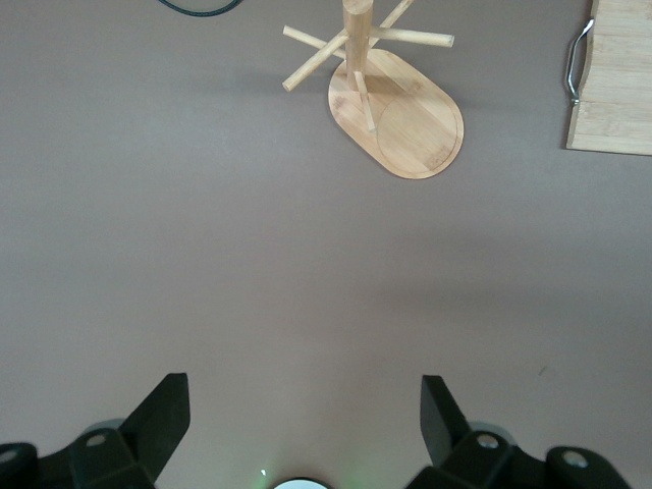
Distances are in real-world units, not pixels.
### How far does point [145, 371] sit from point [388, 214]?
It comes to 502 mm.

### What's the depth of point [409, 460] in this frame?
Somewhere near 695 mm.

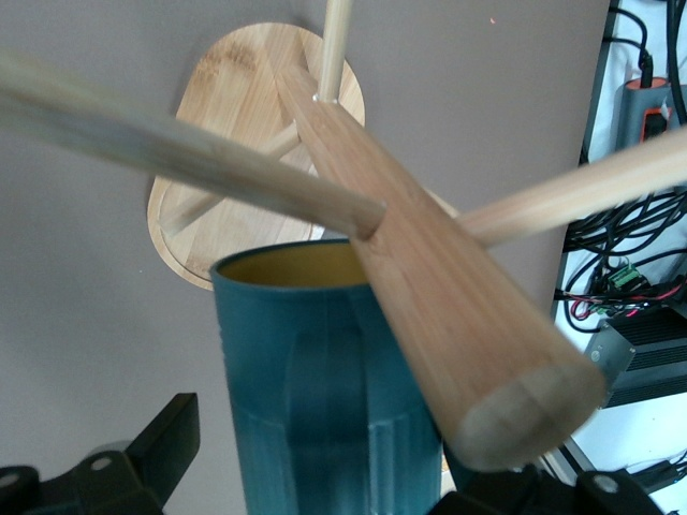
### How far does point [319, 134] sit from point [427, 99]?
It comes to 201 mm.

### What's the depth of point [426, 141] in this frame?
Somewhere near 344 mm.

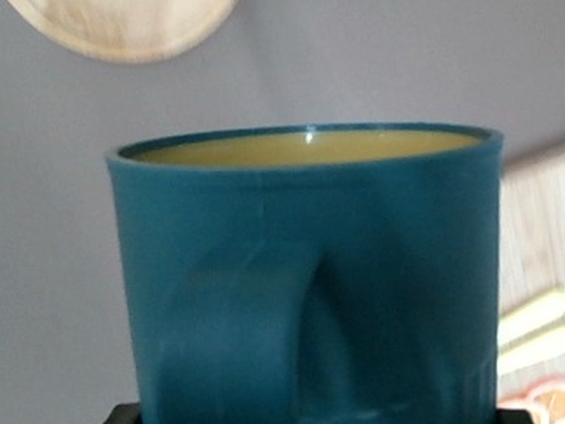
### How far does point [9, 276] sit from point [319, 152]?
It comes to 344 mm.

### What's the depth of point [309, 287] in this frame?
Somewhere near 104 mm.

